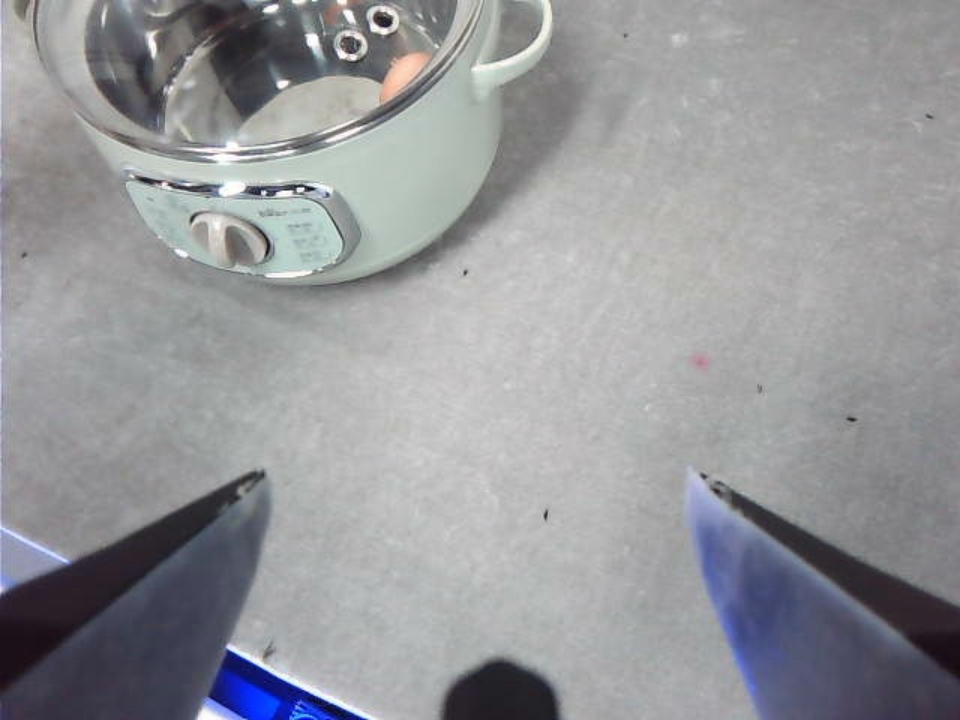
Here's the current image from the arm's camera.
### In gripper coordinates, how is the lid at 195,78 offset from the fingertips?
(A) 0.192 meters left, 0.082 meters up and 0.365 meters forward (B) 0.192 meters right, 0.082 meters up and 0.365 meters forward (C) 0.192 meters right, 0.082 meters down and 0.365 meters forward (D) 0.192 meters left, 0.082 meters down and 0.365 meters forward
A

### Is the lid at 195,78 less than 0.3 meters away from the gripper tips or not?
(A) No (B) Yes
A

